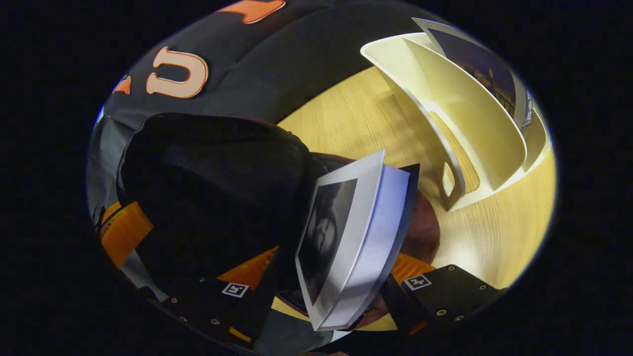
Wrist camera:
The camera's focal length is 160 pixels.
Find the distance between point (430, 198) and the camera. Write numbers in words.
twenty centimetres
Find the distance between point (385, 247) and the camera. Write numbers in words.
eight centimetres
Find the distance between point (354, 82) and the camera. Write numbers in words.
thirty-nine centimetres
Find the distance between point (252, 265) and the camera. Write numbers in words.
ten centimetres
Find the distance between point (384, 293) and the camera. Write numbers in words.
seven centimetres
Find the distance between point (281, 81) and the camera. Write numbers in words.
thirty-nine centimetres
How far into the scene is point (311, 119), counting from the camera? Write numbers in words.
forty-five centimetres
